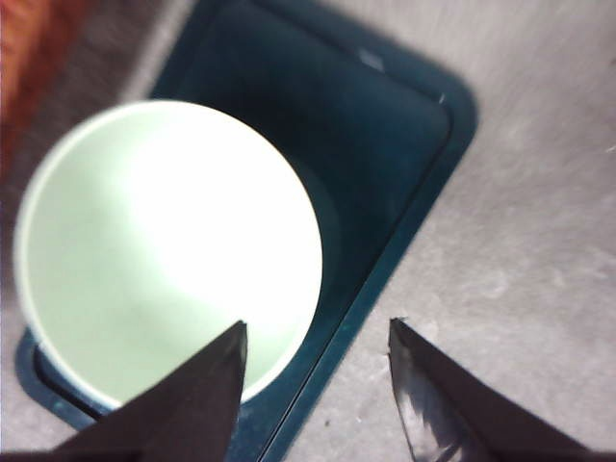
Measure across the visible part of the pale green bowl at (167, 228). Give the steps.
Physical size: about 13.3 cm
Edge pixels: (14, 261), (320, 243)
Size in the image = sqrt((320 - 14)^2 + (261 - 243)^2) = 307 px
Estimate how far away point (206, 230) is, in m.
0.234
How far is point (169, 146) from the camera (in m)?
0.203
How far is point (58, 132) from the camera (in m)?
0.251
